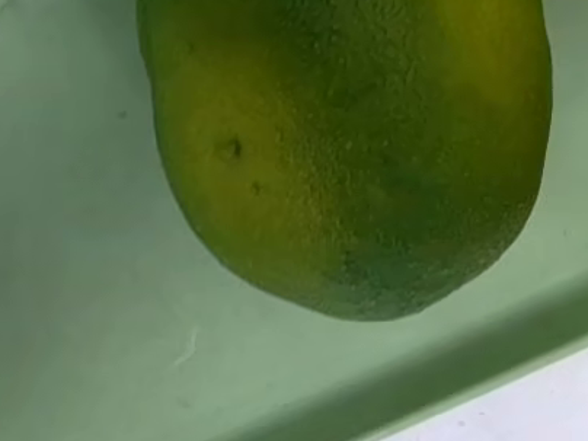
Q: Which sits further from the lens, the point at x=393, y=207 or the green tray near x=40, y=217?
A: the green tray near x=40, y=217
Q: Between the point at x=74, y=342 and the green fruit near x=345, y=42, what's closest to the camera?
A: the green fruit near x=345, y=42
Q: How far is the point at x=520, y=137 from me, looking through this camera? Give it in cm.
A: 13.3 cm
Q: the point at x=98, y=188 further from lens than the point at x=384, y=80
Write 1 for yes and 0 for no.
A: 1
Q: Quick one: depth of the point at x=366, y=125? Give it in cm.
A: 12.5 cm
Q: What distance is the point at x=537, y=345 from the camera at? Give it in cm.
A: 20.8 cm
